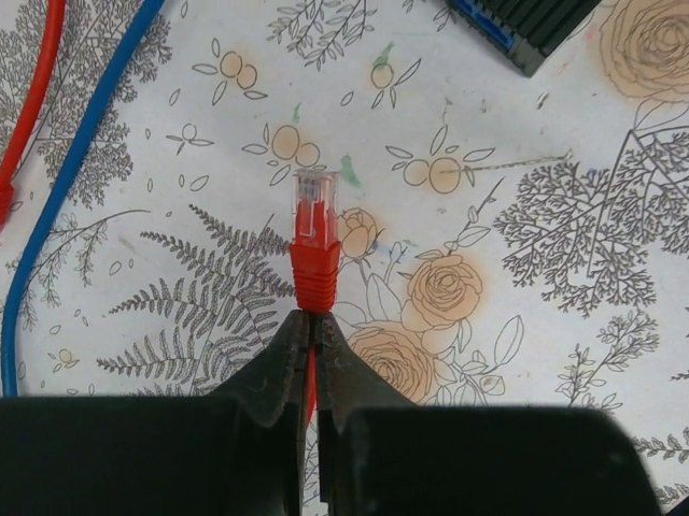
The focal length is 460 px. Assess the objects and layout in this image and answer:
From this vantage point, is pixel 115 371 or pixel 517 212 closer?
pixel 517 212

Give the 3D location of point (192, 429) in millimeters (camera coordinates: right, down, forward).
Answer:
(-11, 12, 32)

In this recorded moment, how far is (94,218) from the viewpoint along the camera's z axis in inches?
7.99

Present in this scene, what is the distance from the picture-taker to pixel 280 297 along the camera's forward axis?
0.192 metres

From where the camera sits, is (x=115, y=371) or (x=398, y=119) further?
(x=115, y=371)

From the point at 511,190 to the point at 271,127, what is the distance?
0.092 metres

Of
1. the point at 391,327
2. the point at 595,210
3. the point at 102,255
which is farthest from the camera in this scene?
the point at 102,255

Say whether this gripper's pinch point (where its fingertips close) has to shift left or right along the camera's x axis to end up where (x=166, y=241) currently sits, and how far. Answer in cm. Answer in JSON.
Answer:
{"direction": "left", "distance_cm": 6.7}

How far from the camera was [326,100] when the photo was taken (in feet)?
0.564

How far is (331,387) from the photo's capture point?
0.084 metres

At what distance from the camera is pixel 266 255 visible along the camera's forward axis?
189 mm

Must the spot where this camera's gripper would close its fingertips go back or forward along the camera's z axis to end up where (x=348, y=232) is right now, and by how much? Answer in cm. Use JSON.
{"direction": "forward", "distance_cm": 3.2}

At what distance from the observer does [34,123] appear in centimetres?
19.4

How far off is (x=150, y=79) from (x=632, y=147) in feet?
0.587

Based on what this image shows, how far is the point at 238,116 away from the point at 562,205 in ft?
0.405

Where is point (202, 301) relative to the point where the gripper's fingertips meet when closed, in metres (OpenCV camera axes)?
(-0.051, -0.001, 0.051)

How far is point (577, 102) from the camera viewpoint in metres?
0.156

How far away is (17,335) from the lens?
226mm

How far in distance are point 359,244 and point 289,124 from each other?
53mm

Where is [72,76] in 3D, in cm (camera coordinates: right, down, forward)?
(-11.7, -7.8, 19.1)

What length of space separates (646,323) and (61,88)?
249mm

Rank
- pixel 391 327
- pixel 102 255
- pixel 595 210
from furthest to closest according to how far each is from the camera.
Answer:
pixel 102 255, pixel 391 327, pixel 595 210

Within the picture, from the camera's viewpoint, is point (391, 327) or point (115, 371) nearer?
point (391, 327)

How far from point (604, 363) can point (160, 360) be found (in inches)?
7.24

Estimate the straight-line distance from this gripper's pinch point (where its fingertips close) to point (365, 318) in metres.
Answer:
0.042

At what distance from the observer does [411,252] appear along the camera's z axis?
177 millimetres

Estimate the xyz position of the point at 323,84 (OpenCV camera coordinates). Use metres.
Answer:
(-0.008, -0.064, 0.171)
